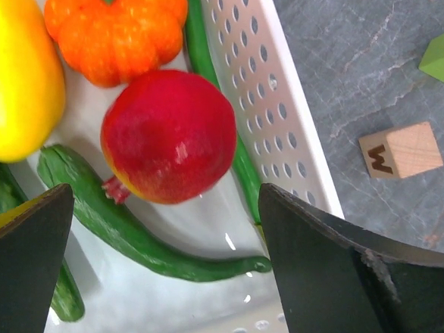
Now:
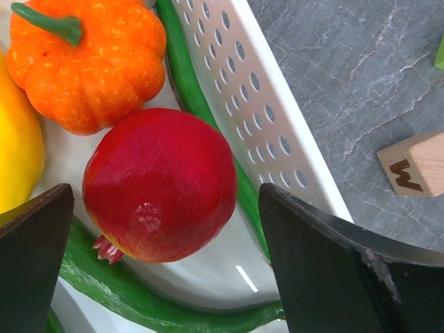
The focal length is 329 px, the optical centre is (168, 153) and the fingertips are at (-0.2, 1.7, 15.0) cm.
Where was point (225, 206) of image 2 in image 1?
[224, 158]
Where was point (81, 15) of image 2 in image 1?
out of view
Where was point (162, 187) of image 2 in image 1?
[171, 139]
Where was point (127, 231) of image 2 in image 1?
[139, 169]
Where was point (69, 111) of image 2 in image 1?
[96, 62]
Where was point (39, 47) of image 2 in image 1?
[77, 0]
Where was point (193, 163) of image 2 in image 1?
[200, 121]
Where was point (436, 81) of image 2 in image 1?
[418, 82]
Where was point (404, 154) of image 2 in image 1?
[382, 140]
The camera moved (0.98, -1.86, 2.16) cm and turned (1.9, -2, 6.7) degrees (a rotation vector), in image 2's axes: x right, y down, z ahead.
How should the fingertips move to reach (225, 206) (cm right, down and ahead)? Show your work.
In image 1: (224, 158)
Lens distortion: small
Without the rotation = (224, 158) rotated by (-1.9, 2, -6.7) degrees = (237, 162)
Disparity in y = 162 - 206 = -44 px
Pixels from centre = 162 - 153 = 9 px
Depth = (focal length * move down - pixels from centre * move ahead) / disparity = (329 * (-1.86) - 9 * 2.16) / (-44) = (-611.94 - 19.44) / (-44) = -631.38 / (-44) = 14.3 cm
Right of the camera = (x - centre x) * depth / focal length = (225 - 168) * 14.3 / 329 = 2.5 cm
Down from the camera = (y - centre y) * depth / focal length = (206 - 153) * 14.3 / 329 = 2.3 cm
From the fingertips = (right, down, depth) - fingertips = (2.5, 2.3, 14.3) - (-0.2, 1.7, 15.0) = (2.7, 0.6, -0.7) cm
Between the fingers? maybe
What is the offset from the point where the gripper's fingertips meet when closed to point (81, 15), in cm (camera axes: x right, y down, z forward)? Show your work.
In image 1: out of view, so can't triangulate
Estimated depth ~ 15.4 cm
Right of the camera = (x - centre x) * depth / focal length = (81 - 168) * 15.4 / 329 = -4.1 cm
Down from the camera = (y - centre y) * depth / focal length = (15 - 153) * 15.4 / 329 = -6.5 cm
From the fingertips = (right, down, depth) - fingertips = (-4.1, -6.5, 15.4) - (-0.2, 1.7, 15.0) = (-3.9, -8.2, 0.4) cm
Between the fingers? no
